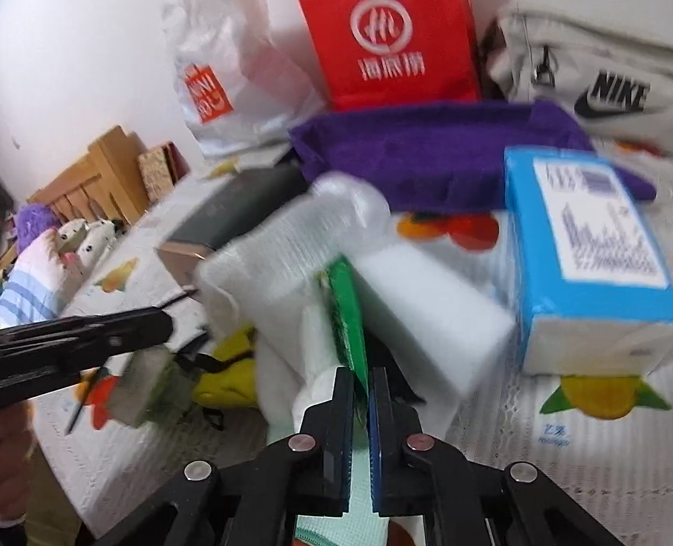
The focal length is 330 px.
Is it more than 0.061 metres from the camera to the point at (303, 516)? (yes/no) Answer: Yes
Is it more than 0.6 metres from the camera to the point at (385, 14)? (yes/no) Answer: No
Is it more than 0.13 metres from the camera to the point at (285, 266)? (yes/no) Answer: Yes
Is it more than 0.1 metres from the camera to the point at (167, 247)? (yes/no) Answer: Yes
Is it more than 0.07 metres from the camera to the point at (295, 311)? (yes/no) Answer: Yes
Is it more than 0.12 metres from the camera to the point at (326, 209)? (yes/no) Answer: Yes
